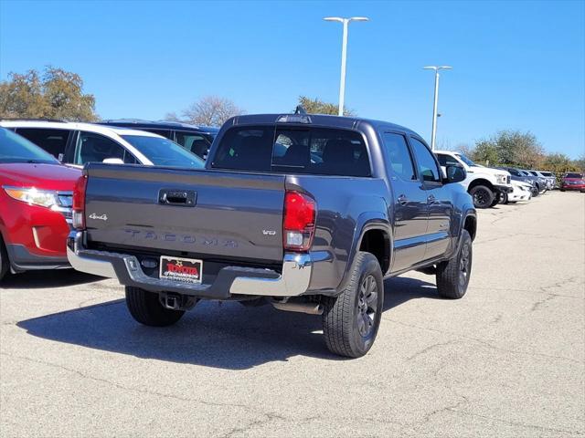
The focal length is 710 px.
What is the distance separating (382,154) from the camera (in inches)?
247

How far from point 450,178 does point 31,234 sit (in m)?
4.54

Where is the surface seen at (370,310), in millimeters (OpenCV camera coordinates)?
(647, 761, 5879)

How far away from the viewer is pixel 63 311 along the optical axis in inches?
266

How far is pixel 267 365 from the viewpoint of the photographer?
5.42 meters

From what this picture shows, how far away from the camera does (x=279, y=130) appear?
6652 mm

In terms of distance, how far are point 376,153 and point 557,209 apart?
91.9 ft

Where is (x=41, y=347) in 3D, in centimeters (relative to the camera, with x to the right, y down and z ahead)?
(-198, 101, 559)

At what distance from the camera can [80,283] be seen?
26.9ft

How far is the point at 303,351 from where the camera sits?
19.1 feet

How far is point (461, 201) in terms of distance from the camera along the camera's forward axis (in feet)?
27.5

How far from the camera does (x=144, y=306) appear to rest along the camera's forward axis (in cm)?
616

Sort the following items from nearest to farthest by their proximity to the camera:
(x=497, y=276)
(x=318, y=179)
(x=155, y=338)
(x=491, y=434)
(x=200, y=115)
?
(x=491, y=434), (x=318, y=179), (x=155, y=338), (x=497, y=276), (x=200, y=115)

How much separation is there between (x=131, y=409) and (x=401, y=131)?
3997mm

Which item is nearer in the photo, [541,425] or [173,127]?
[541,425]

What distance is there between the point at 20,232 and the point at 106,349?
2.32 metres

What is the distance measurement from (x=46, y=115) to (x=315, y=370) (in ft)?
185

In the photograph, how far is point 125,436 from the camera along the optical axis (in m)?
3.95

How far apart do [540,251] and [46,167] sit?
9.85 m

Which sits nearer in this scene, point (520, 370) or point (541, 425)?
point (541, 425)

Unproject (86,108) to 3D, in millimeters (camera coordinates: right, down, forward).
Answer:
(-17310, -9327, 59594)

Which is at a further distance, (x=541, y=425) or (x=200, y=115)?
(x=200, y=115)

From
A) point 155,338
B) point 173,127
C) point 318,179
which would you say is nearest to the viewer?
point 318,179
